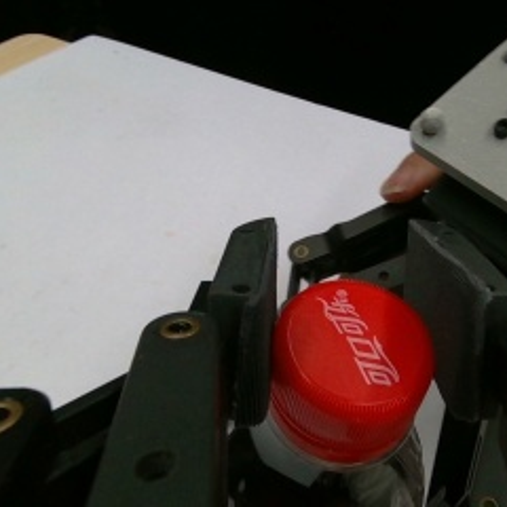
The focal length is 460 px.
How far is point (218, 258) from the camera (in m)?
0.34
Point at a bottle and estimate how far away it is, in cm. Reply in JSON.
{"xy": [330, 453], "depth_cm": 8.4}
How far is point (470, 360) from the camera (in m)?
0.08
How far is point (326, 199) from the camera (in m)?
0.41
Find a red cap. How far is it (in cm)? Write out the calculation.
Location: (351, 345)
Edge pixels: (351, 282), (351, 463)
Apparent size = 463 - 282 = 181 px
Real size ≈ 3.4 cm
Depth = focal length · real size / apparent size = 460 · 3.4 / 181 = 8.6 cm
